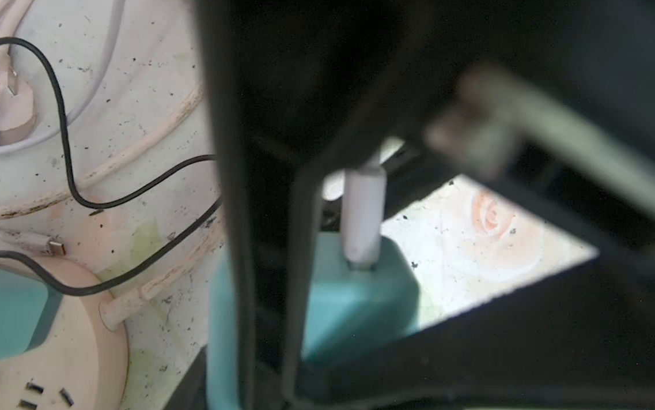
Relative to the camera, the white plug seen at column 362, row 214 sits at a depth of 7.5cm.
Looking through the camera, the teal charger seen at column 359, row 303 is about 7.2cm away.
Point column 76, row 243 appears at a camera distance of 20.7cm.
